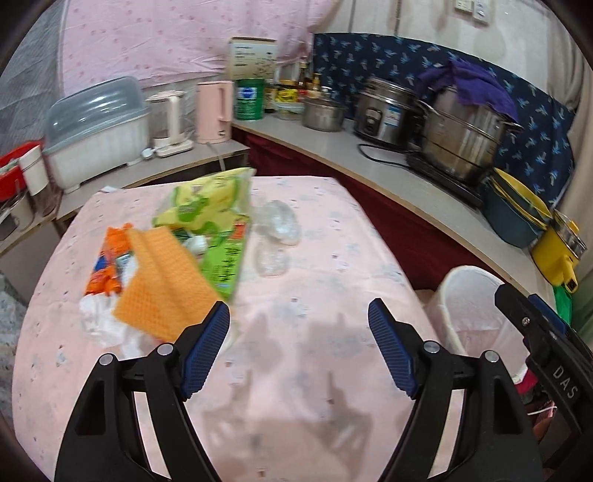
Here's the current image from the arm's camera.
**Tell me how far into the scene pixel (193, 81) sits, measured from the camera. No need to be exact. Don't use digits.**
seventy-three centimetres

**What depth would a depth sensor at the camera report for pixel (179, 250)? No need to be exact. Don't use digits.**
twenty-three centimetres

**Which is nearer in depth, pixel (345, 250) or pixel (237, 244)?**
pixel (237, 244)

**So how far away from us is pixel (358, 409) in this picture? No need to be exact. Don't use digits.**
eighteen centimetres

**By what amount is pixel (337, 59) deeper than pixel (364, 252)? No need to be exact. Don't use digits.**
fifty-six centimetres

